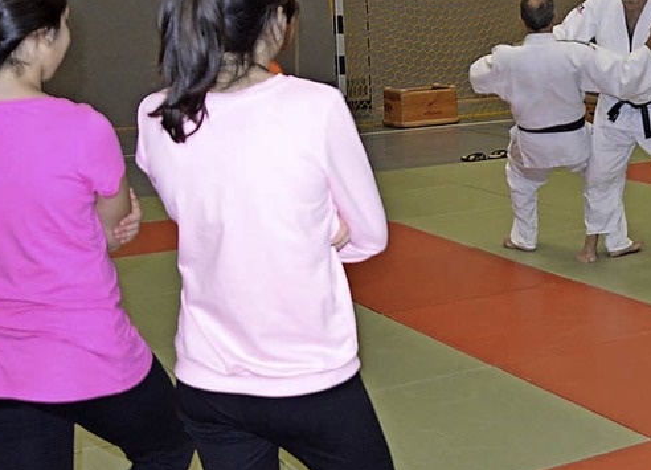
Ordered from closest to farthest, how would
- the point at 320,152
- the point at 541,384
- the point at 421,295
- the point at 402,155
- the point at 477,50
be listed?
the point at 320,152 < the point at 541,384 < the point at 421,295 < the point at 402,155 < the point at 477,50

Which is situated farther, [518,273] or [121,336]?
[518,273]

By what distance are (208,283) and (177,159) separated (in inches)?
9.3

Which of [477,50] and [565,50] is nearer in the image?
[565,50]

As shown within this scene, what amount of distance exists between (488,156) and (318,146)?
8.25 m

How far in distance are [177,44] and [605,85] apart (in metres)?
4.40

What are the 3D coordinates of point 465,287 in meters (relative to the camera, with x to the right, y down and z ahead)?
(0.78, 0.30, 5.88)

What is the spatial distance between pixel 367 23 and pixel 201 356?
1191cm

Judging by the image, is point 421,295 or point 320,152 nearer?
point 320,152

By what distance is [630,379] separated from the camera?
437 cm

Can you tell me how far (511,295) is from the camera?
568 cm

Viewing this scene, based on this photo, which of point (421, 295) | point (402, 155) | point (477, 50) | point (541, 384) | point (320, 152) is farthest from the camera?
point (477, 50)

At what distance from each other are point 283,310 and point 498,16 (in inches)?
509

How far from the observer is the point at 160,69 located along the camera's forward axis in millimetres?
1888

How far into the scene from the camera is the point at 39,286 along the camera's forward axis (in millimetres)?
2000

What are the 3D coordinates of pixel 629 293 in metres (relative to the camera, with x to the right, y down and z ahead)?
(1.62, 0.31, 5.62)

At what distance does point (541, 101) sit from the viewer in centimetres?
601

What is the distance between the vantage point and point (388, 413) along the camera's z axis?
4.17 metres

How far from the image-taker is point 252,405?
75.2 inches

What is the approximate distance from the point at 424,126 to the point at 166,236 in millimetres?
5651

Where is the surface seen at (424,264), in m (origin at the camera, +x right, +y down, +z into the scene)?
(0.61, 0.18, 6.43)

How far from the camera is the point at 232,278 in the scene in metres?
1.89

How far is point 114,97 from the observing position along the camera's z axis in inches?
484
